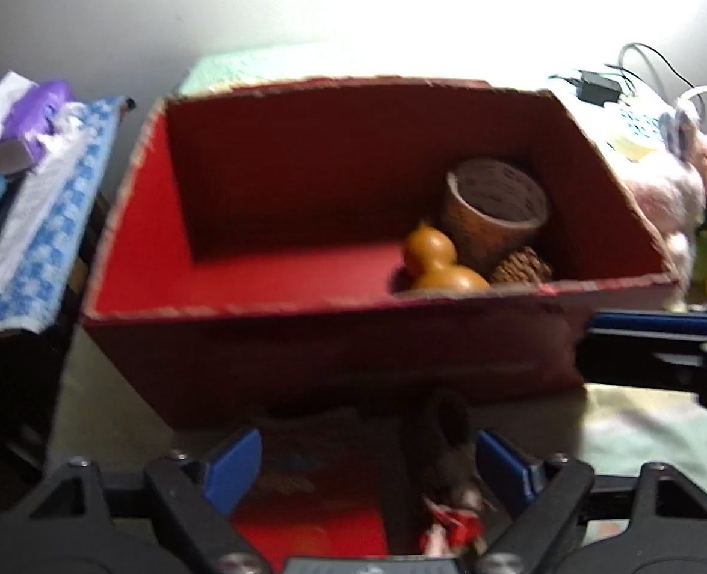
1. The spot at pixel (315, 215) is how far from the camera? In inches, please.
15.5 inches
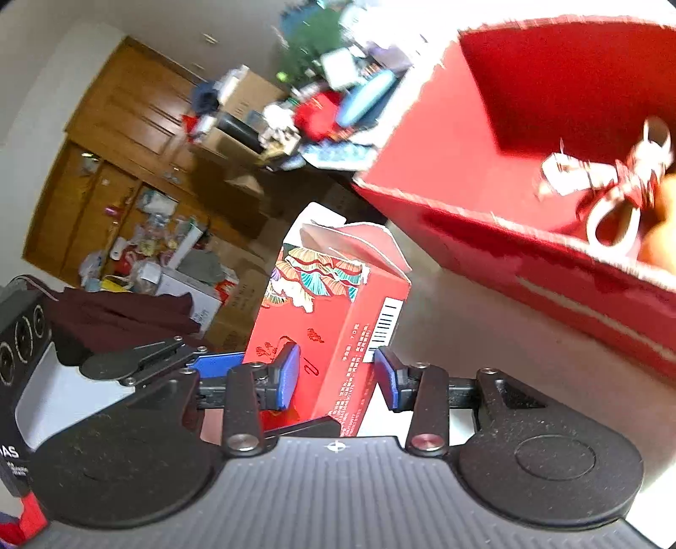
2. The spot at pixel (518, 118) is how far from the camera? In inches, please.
10.7 inches
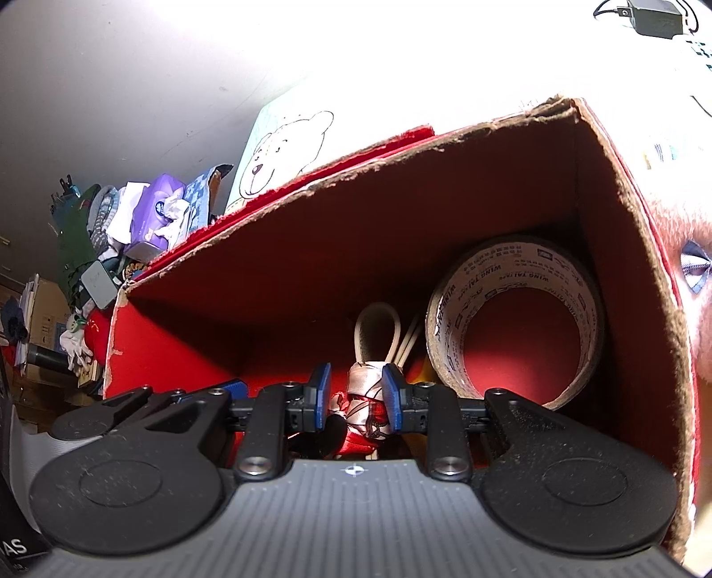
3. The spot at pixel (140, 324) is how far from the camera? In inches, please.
8.7 inches
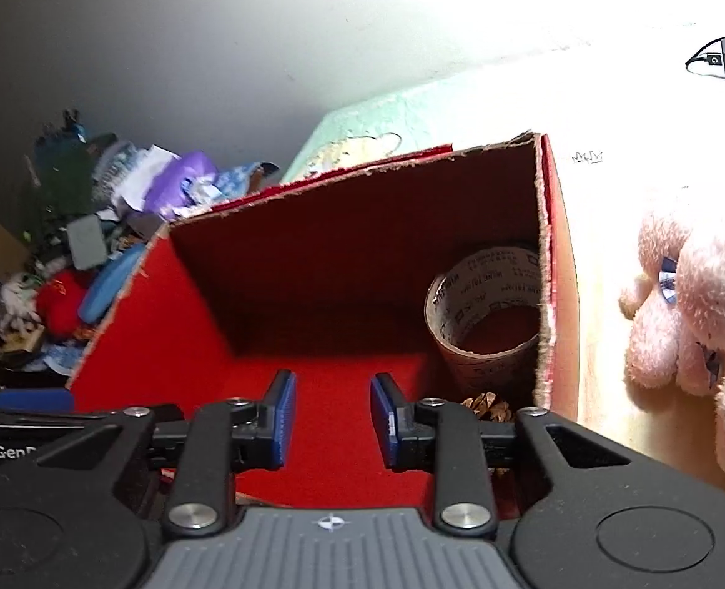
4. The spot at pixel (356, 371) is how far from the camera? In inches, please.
13.6 inches
